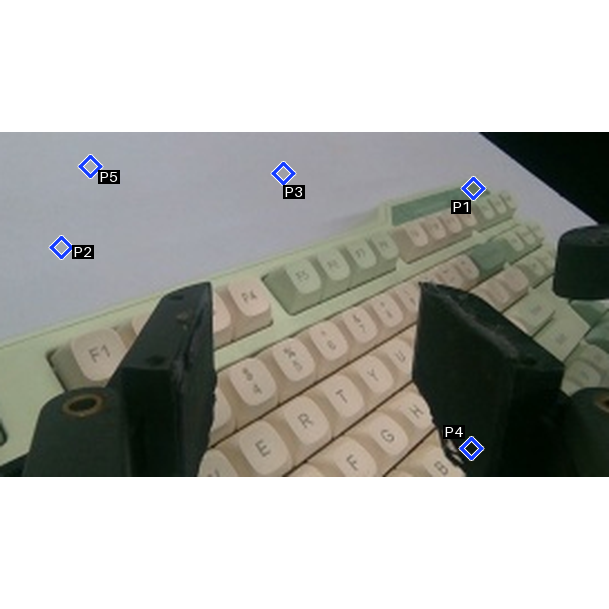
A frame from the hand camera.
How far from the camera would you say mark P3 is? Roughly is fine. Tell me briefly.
Around 315 mm.
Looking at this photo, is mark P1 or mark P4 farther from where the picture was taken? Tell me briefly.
Mark P1 is further.
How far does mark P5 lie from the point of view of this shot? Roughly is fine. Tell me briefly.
About 241 mm.
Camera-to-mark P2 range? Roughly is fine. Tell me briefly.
Roughly 199 mm.
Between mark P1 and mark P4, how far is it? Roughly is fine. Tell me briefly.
Somewhere around 287 mm.
